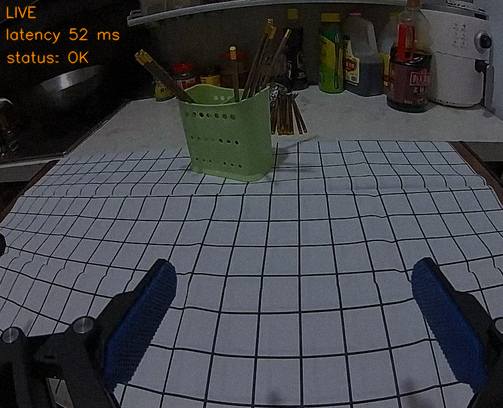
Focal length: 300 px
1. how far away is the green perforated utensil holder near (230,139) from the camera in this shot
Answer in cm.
44.5 centimeters, roughly.
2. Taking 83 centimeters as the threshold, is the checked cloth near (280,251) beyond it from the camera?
No
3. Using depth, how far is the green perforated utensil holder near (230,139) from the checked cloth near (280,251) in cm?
Around 19.1 centimeters.
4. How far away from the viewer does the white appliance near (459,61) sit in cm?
57.4 centimeters from the camera.
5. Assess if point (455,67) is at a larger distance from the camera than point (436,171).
Yes
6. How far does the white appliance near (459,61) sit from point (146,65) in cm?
Just about 73.8 centimeters.
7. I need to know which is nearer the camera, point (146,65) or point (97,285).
It looks like point (97,285) is nearer.
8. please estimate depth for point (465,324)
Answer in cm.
6.2 centimeters or so.
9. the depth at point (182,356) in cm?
About 25.0 centimeters from the camera.
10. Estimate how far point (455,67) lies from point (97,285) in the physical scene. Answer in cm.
Roughly 89.0 centimeters.
